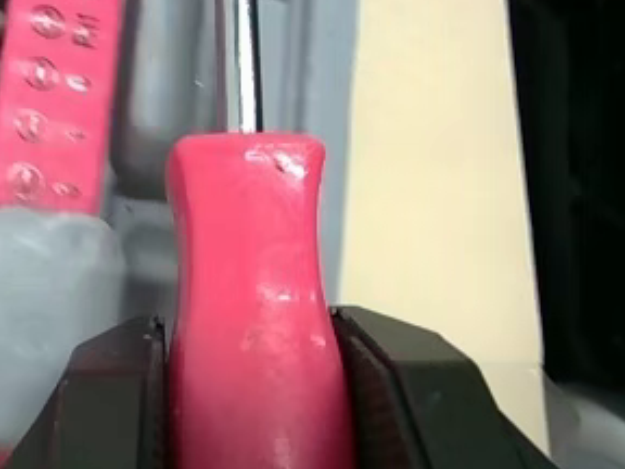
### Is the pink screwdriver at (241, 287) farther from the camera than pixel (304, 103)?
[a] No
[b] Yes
[a] No

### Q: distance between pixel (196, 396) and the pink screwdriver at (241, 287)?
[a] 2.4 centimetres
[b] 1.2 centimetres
[b] 1.2 centimetres

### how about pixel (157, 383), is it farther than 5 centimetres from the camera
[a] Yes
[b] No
[a] Yes

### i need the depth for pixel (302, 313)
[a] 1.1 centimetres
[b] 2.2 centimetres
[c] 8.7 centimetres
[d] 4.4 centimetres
[c] 8.7 centimetres

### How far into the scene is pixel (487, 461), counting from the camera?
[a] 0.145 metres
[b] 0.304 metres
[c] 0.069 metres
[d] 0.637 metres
[c] 0.069 metres

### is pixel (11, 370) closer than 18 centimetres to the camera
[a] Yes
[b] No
[a] Yes

